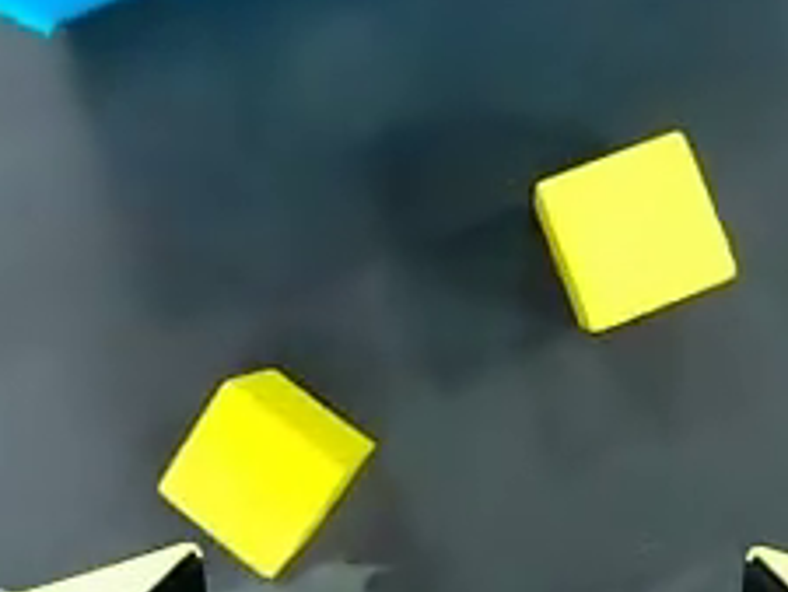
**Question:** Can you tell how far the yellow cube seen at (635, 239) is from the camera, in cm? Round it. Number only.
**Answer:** 13

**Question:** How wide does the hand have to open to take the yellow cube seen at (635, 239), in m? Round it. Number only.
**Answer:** 0.03

